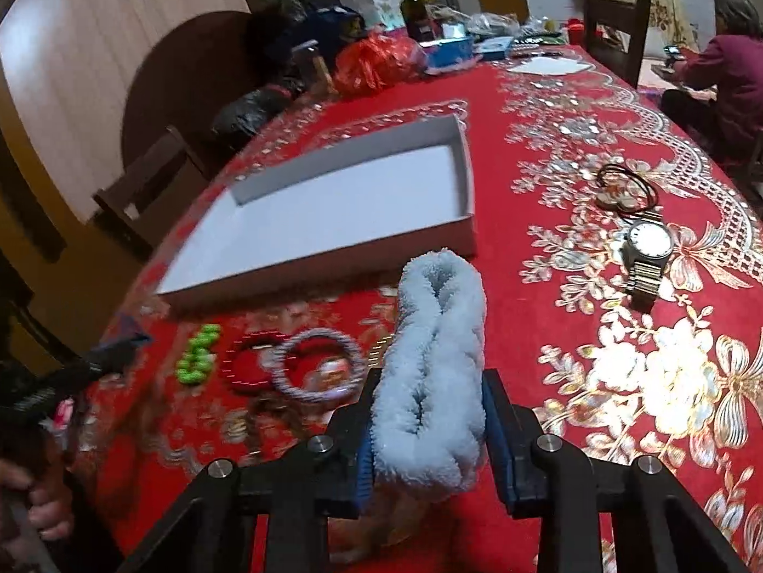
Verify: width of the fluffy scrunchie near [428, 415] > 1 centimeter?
yes

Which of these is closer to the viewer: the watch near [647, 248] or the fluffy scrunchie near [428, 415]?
Checking the watch near [647, 248] against the fluffy scrunchie near [428, 415], the one with less depth is the fluffy scrunchie.

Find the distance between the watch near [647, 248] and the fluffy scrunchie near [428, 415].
A string stretched from the watch near [647, 248] to the fluffy scrunchie near [428, 415] would measure 7.3 inches.

